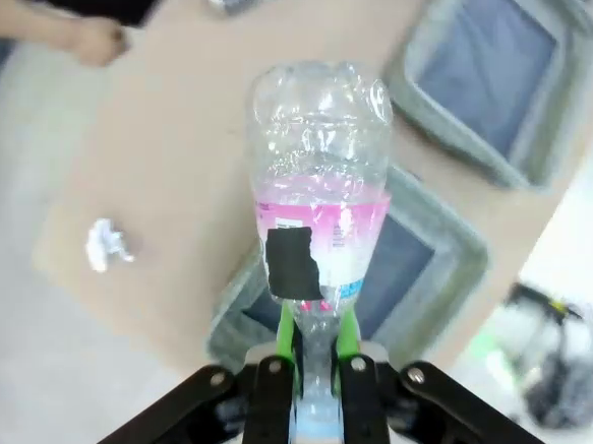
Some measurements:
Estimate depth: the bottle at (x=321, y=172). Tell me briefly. Roughly 10.8 centimetres.
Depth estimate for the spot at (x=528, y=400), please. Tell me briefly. 62.7 centimetres.
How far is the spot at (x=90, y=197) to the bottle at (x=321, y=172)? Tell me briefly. That's roughly 43.4 centimetres.
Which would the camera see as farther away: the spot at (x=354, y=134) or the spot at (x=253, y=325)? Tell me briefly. That's the spot at (x=253, y=325).
